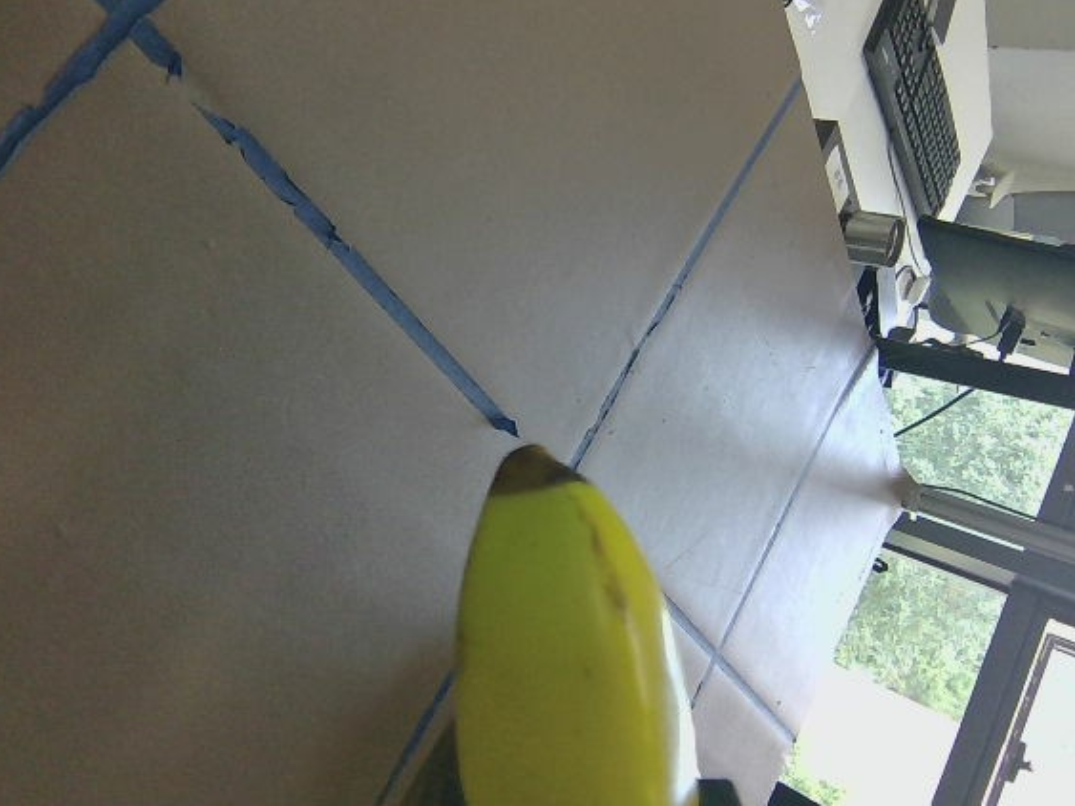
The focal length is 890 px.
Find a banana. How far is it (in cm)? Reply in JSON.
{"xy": [573, 715], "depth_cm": 12.0}
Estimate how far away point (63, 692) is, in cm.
36.1
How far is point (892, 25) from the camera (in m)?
1.074
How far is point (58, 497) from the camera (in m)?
0.340
